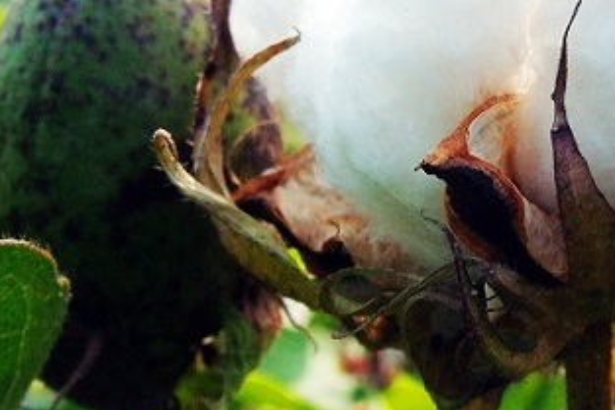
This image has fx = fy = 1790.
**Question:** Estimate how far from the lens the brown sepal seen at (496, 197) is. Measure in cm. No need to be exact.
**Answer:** 16 cm

